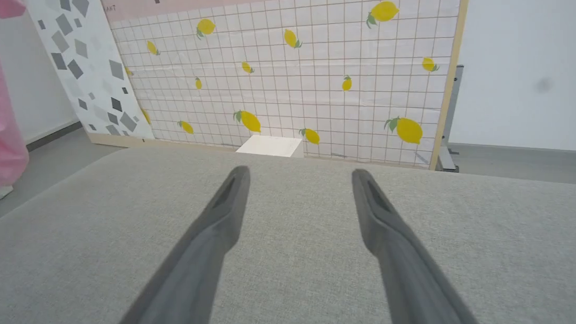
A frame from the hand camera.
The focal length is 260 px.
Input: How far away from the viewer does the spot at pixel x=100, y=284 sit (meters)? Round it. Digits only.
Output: 0.26
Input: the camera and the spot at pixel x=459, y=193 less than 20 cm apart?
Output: no
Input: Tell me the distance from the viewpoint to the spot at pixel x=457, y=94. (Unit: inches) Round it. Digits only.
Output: 30
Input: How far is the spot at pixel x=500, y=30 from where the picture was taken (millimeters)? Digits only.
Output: 691
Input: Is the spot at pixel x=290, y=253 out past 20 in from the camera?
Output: no
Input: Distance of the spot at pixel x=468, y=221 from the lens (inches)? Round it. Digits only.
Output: 11
